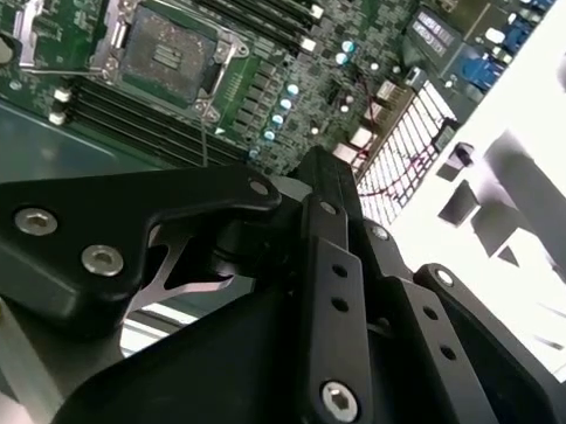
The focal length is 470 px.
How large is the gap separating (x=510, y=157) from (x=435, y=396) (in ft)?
1.167

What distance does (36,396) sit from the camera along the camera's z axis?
0.228 feet

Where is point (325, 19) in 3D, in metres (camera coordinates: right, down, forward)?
(0.029, -0.133, 0.315)

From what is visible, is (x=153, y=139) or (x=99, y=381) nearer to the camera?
(x=99, y=381)

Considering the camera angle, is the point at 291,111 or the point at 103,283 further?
the point at 291,111

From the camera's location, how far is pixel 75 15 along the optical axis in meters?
0.325

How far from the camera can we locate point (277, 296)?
0.093 meters

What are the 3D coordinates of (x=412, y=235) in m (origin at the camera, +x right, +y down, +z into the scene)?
(0.064, 0.012, 0.229)

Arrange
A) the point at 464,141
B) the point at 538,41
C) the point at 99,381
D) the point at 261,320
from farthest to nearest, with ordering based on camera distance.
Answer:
the point at 464,141 > the point at 538,41 > the point at 261,320 > the point at 99,381

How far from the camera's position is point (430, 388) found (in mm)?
76

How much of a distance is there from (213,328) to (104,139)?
0.334 m

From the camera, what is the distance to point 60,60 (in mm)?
343

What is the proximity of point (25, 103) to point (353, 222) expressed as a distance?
33.3 cm

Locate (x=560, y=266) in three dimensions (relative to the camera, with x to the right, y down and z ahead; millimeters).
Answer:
(176, 35, 290)

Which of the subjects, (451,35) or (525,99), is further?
(451,35)

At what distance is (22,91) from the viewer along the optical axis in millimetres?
358

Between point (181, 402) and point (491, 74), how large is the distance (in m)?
0.204

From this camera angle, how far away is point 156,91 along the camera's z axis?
350 millimetres

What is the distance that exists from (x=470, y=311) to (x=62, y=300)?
0.291ft

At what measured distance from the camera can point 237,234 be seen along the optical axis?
11.0 cm

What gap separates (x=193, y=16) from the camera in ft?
1.049

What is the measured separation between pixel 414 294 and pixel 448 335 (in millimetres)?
12

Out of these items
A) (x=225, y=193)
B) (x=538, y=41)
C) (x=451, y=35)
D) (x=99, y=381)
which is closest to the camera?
(x=99, y=381)
